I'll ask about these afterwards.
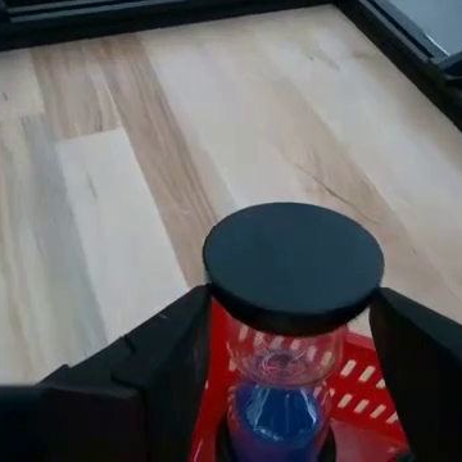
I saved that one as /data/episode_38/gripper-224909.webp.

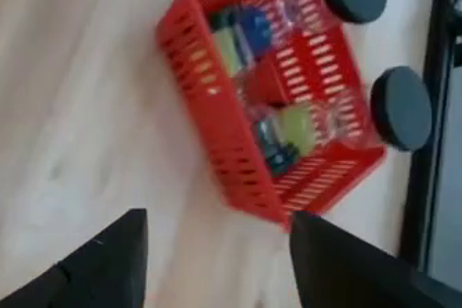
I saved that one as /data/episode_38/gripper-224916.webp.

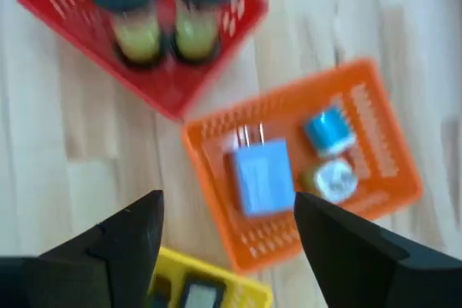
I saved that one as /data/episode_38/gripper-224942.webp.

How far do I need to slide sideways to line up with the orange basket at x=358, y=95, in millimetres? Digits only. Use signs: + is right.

+112

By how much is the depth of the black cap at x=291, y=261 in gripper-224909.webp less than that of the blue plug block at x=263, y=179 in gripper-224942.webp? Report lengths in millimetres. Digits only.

118

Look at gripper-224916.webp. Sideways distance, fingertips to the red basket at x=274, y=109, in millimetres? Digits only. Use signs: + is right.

+53

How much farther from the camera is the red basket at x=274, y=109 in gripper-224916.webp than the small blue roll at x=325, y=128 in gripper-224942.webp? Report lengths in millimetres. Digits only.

73

